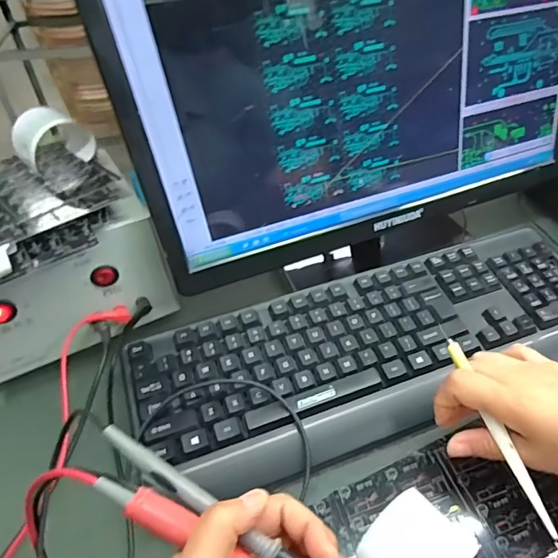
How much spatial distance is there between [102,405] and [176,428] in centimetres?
9.3

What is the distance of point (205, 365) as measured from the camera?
42.1cm

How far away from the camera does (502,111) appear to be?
47.4 centimetres

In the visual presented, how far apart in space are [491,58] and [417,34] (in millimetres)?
85

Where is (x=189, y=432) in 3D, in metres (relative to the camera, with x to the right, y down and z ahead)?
(-0.064, 0.116, 0.383)

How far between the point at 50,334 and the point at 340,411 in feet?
0.859

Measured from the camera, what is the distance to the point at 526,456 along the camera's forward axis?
293mm

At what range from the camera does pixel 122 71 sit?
14.37 inches

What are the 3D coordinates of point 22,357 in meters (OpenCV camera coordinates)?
(-0.214, 0.069, 0.462)

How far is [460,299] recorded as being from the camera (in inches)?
17.71

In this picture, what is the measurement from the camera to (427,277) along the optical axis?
466 mm

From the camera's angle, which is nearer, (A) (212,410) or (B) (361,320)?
(A) (212,410)

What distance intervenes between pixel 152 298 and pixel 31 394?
5.27 inches

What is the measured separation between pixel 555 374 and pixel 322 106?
0.908ft

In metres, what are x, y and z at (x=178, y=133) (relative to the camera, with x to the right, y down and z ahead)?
(-0.072, -0.108, 0.394)

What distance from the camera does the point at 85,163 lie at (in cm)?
48.8

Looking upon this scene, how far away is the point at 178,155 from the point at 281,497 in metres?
0.261

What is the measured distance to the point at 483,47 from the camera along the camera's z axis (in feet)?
1.423

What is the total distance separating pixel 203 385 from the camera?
0.408 metres

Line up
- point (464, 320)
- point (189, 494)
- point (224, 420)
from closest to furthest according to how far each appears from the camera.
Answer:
point (189, 494), point (224, 420), point (464, 320)

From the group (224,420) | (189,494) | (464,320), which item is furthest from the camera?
(464,320)

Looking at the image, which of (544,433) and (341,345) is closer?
(544,433)

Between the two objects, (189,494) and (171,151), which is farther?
(171,151)
